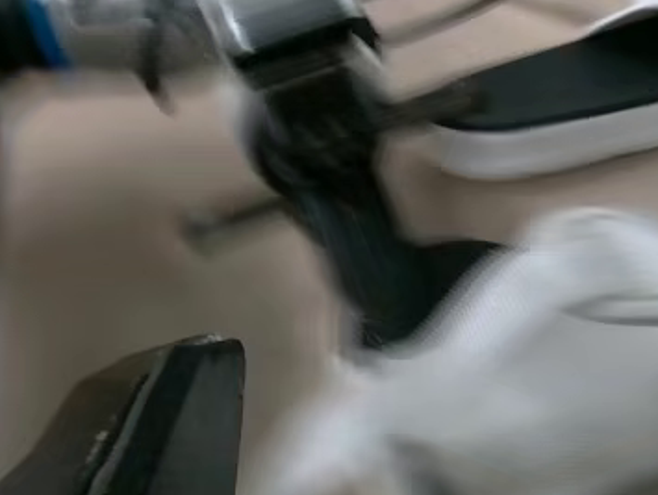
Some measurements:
<question>Say the depth of the surface at column 366, row 141. Roughly is fine. Don't use digits.</question>
<answer>Twenty-five centimetres.</answer>
<question>Tell me how far into the scene the surface at column 330, row 78 sits, measured from the camera. Roughly is fine. Don't use digits.</question>
<answer>Twenty-four centimetres.</answer>
<question>Could you tell me how far apart the surface at column 366, row 141 and the surface at column 306, row 128 really are? Roughly is fine. Don't use digits.</question>
<answer>Two centimetres.</answer>
